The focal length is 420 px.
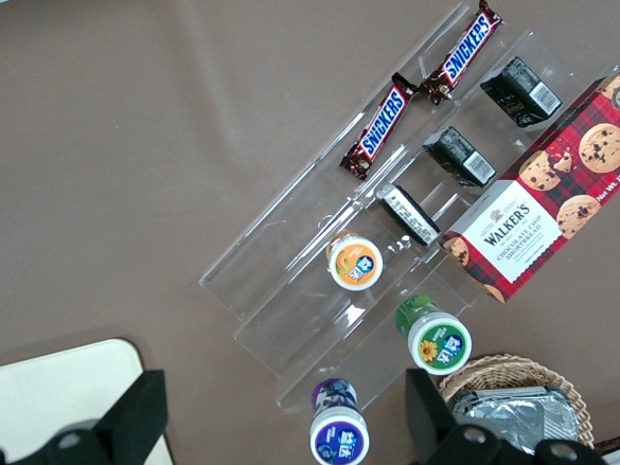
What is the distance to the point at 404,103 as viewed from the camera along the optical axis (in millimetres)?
500

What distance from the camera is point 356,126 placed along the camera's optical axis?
0.565m

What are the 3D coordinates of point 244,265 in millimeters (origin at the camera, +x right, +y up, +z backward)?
(-91, -45, -584)

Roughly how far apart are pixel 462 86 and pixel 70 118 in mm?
513

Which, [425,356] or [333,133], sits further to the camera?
[333,133]

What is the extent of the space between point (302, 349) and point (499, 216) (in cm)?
32.0

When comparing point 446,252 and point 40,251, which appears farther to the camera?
point 40,251

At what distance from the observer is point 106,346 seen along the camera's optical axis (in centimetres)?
59.1

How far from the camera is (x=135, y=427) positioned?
0.385 ft

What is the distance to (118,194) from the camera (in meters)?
0.570

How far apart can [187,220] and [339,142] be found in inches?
9.18

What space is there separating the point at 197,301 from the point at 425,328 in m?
0.331

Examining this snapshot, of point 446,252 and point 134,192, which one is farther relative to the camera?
point 134,192

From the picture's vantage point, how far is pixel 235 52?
55.6cm

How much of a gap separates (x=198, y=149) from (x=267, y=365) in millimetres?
315

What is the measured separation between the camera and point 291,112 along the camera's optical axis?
1.858 ft

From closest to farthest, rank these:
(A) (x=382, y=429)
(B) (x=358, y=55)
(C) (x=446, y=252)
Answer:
(C) (x=446, y=252) → (B) (x=358, y=55) → (A) (x=382, y=429)

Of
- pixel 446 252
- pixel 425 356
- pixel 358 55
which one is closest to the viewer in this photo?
pixel 425 356

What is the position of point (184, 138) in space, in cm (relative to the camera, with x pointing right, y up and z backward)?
(-16.8, 12.7, -56.7)

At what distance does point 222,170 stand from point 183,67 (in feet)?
0.466

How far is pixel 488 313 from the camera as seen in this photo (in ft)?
1.955

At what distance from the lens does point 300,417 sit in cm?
60.3

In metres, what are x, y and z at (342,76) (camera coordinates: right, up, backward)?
(0.044, 0.210, -0.563)
